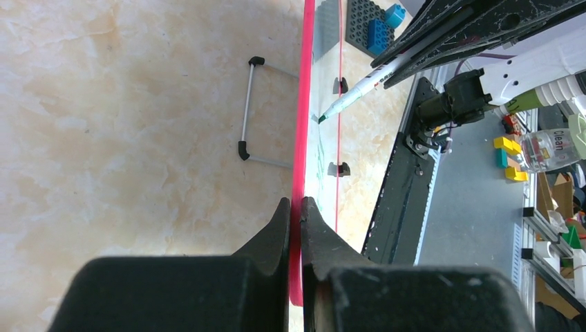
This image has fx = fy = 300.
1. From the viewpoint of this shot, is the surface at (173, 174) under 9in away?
no
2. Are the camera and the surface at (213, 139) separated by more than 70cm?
no
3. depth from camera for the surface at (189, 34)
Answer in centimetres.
about 39.2cm
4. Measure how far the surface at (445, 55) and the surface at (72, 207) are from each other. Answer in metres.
about 0.346m
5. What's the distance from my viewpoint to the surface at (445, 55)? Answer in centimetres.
about 18.9cm
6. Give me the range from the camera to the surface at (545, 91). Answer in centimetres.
about 70.0cm
